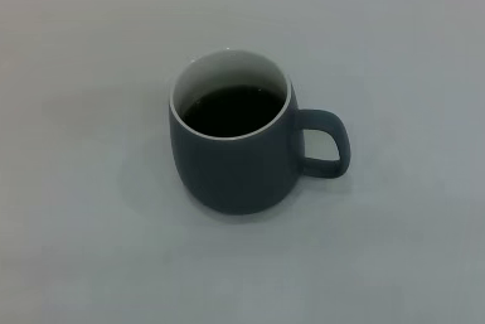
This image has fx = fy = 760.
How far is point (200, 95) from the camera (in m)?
0.562
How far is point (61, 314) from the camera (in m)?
0.524
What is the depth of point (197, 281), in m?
0.537
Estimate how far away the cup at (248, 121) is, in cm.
54.0
